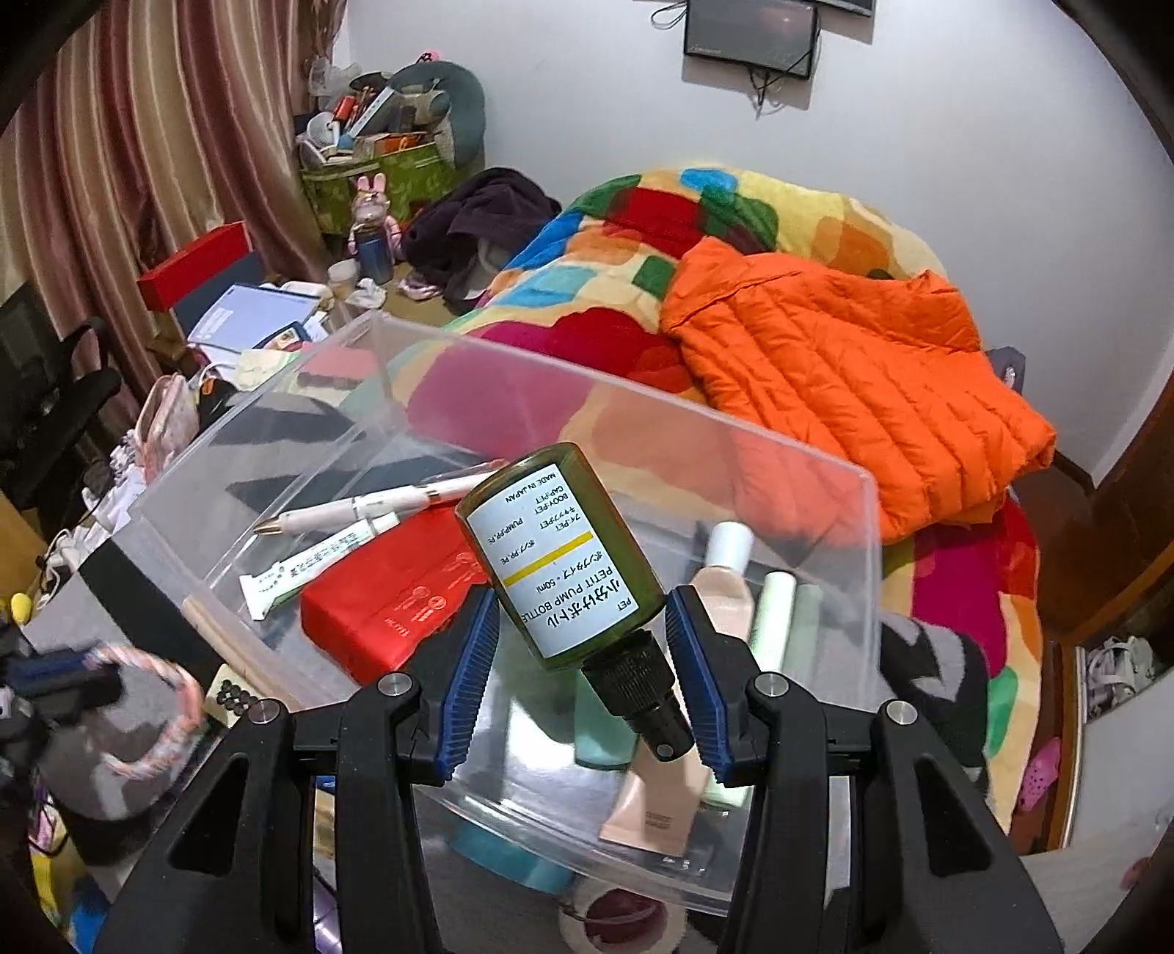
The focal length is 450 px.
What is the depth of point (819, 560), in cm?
17.9
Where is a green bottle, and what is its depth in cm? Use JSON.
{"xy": [577, 584], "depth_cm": 10.7}
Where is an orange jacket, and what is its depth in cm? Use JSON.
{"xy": [874, 372], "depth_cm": 35.2}
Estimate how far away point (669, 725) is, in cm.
11.1
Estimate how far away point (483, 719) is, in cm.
15.5
